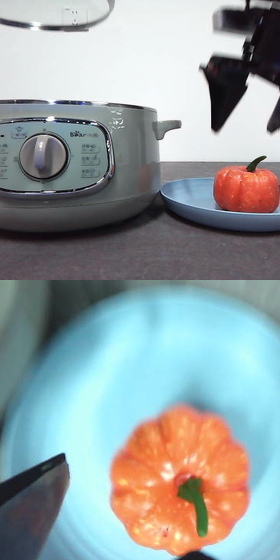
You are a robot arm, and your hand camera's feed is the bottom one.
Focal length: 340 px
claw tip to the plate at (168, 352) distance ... 12.1 cm
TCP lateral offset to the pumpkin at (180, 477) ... left by 0.5 cm
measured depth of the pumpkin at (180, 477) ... 17.4 cm
